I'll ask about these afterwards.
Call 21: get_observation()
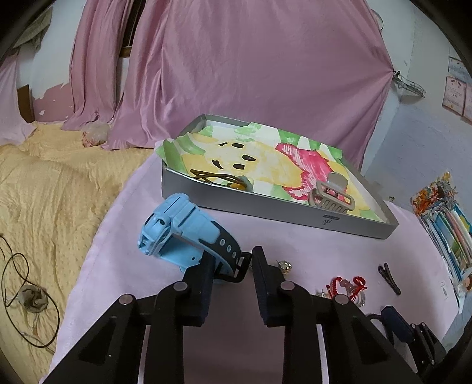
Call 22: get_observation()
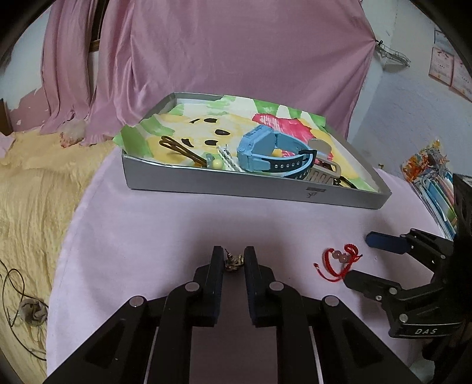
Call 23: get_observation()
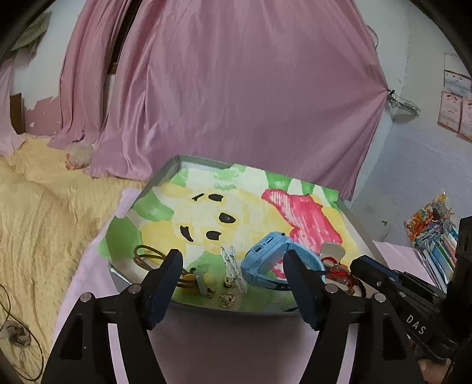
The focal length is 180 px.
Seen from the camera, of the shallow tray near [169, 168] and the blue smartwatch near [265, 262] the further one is the shallow tray.
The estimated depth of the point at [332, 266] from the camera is 17.1 centimeters.
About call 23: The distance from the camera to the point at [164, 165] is 25.6 centimeters.
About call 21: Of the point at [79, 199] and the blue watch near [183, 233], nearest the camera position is the blue watch near [183, 233].
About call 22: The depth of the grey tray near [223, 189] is 16.1 centimeters.
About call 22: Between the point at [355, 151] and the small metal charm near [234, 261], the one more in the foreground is the small metal charm near [234, 261].
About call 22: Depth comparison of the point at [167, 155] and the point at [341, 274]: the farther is the point at [167, 155].
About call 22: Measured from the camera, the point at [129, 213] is 13.5 centimeters away.
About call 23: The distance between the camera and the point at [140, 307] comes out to 6.5 centimeters.
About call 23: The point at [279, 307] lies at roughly 15.4 centimeters from the camera.
